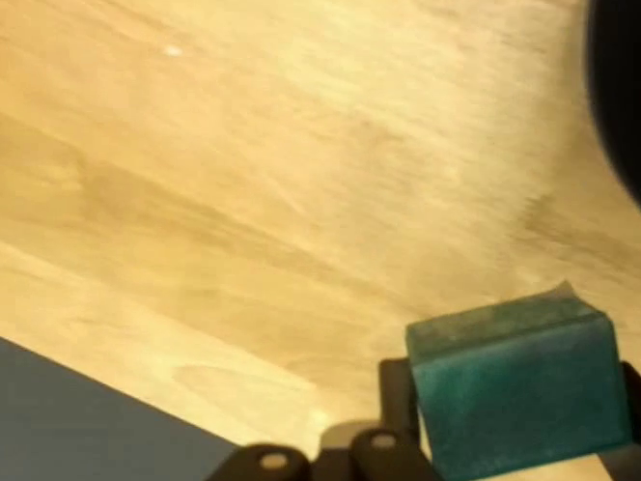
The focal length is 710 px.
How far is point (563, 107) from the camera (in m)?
0.292
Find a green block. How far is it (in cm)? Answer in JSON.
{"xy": [526, 397], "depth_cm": 14.3}
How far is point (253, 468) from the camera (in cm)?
11.4
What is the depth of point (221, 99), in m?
0.326
